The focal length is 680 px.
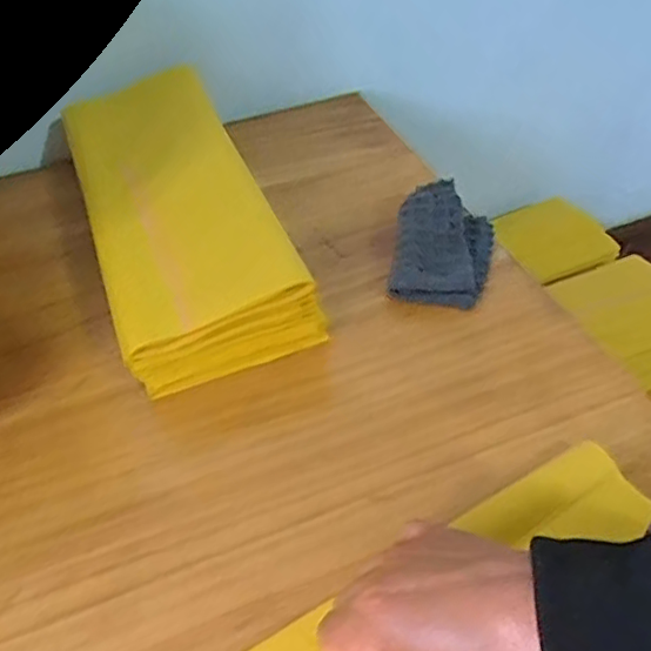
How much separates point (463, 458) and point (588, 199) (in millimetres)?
1019

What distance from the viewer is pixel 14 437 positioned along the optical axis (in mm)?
431

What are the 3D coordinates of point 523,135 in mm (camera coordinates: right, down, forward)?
(366, -351, 1260)

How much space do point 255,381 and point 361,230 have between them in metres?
0.174

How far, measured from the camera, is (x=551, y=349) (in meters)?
0.443

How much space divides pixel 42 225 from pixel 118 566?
1.094 feet

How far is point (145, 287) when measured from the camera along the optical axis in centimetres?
43.7

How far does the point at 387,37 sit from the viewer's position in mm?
1306

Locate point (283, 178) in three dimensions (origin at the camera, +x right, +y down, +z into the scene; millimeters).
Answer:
(-37, -132, 609)

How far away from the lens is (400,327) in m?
0.482

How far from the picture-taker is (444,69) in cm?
127.2

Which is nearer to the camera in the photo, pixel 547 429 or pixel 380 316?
pixel 547 429

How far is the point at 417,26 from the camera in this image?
1253mm

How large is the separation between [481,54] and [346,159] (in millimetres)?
730

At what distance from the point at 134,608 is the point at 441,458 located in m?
0.186

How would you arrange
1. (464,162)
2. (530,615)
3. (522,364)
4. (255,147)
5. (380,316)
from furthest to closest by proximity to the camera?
(464,162)
(255,147)
(380,316)
(522,364)
(530,615)

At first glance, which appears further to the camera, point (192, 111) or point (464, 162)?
point (464, 162)

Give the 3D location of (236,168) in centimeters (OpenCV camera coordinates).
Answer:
(-6.6, -11.7, 51.0)

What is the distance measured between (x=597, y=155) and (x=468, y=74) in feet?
0.914

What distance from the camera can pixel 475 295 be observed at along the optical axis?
485 millimetres

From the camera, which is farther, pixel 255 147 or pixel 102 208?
pixel 255 147

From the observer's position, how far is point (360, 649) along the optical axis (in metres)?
0.275

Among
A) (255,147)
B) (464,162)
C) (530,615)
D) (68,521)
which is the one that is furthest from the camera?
(464,162)
